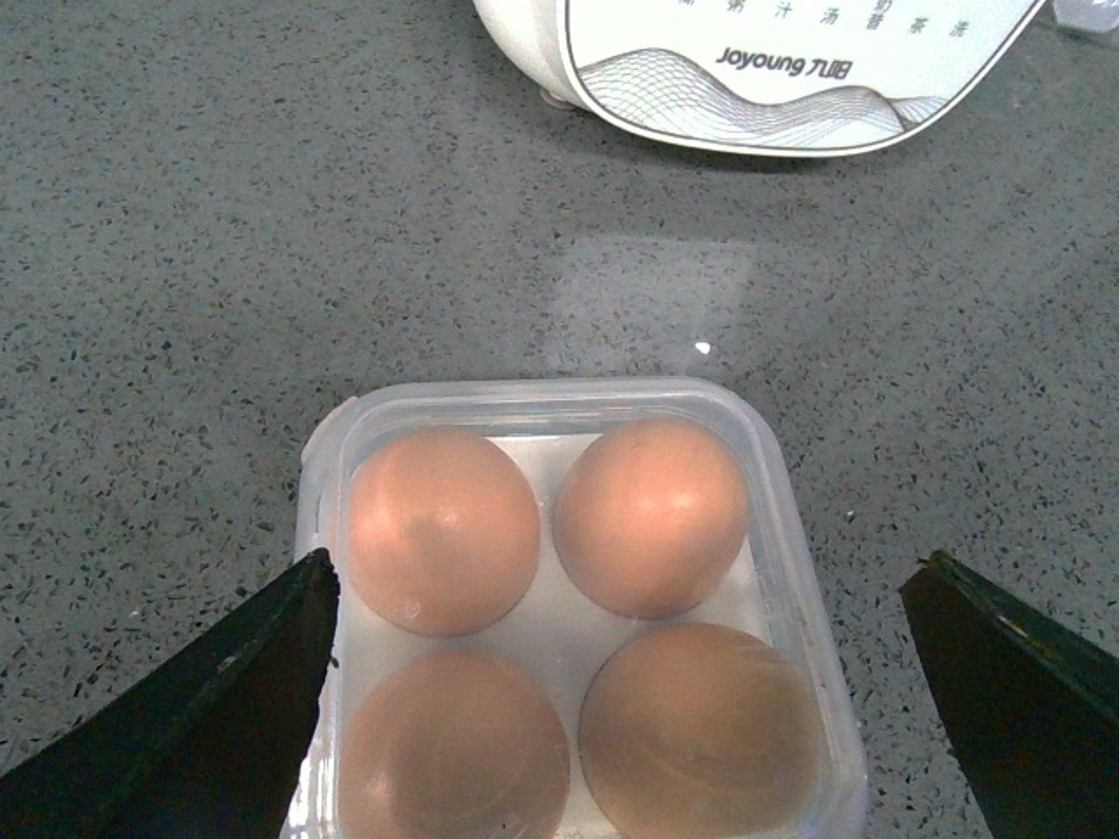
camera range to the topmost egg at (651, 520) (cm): 14
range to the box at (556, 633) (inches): 6
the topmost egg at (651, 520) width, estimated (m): 0.04
